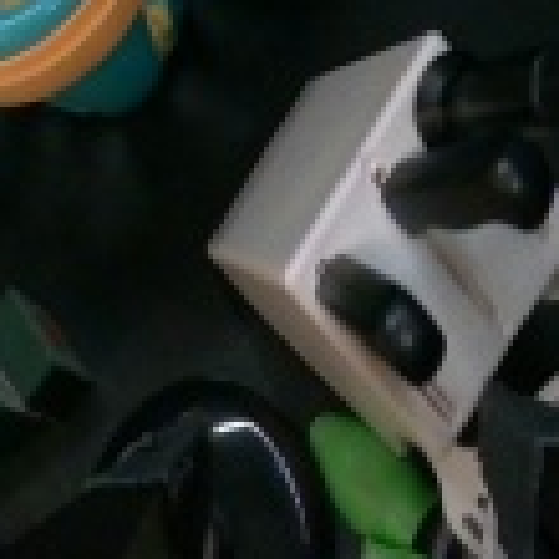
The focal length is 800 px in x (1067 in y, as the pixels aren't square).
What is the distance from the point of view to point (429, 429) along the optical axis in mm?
231

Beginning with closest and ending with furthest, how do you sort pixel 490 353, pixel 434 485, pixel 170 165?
pixel 490 353
pixel 434 485
pixel 170 165

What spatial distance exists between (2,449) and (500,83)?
10.31 inches

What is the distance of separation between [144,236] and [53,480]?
93 millimetres

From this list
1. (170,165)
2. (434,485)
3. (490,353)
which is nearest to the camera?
(490,353)

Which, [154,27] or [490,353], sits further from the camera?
[154,27]

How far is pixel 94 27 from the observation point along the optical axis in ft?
0.848

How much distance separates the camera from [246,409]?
0.342 meters

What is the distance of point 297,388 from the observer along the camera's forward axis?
34.5 centimetres

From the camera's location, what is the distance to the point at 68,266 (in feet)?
1.252

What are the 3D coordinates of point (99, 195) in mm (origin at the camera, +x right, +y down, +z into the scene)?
(-86, -30, 386)

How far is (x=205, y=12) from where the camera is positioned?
39.5cm

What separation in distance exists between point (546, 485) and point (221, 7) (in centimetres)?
31.2

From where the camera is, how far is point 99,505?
107mm

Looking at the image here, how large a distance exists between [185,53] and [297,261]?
198 mm

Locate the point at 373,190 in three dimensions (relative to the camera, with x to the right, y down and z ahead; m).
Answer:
(0.026, -0.018, 0.220)

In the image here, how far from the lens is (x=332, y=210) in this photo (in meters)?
0.218

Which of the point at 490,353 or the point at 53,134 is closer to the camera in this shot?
the point at 490,353

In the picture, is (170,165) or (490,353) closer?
(490,353)

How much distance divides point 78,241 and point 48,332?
48 millimetres

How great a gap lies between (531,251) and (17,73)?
165 mm

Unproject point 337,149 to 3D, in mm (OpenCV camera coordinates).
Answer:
(17, -28, 239)

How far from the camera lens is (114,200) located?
38.4 centimetres
